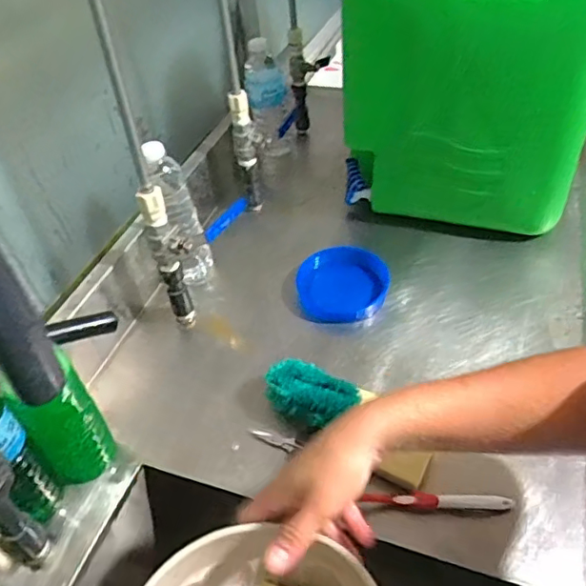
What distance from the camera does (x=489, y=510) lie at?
21.96 inches

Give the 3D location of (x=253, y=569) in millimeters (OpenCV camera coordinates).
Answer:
(-30, 217, 463)

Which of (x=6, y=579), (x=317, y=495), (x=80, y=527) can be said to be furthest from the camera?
(x=80, y=527)

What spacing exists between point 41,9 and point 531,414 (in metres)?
0.867

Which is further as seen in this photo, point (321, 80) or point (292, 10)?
point (321, 80)

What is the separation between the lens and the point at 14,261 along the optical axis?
2.241 ft

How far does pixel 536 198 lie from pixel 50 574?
72.1cm

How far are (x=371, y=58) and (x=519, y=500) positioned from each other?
0.546 metres

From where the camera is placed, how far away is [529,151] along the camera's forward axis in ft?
2.347

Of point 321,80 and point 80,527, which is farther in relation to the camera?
point 321,80

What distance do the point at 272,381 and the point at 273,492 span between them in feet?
0.652

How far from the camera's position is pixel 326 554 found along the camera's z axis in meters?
0.429

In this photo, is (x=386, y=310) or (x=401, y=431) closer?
(x=401, y=431)

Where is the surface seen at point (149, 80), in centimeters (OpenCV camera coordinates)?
(-21.4, -31.7, 83.1)

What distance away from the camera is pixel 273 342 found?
0.728 m

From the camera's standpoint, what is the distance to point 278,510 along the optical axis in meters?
0.438

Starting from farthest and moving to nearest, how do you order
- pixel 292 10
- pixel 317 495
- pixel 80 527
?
pixel 292 10
pixel 80 527
pixel 317 495

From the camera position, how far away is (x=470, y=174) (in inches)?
29.53

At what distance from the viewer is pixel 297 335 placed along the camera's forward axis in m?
0.728

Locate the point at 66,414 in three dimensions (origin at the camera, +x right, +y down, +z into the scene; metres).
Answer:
(-0.215, 0.115, 0.551)

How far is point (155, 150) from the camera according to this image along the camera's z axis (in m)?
0.680

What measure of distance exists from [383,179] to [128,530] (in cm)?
55.0

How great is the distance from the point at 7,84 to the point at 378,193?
0.636 metres
